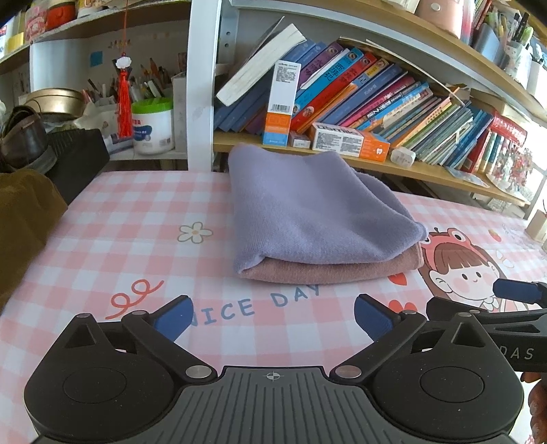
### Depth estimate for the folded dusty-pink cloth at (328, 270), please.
About 8.9 inches.

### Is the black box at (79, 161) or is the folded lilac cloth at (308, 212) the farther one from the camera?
The black box.

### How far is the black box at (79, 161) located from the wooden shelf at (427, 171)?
About 25.9 inches.

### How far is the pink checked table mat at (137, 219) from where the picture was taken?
About 11.1 inches.

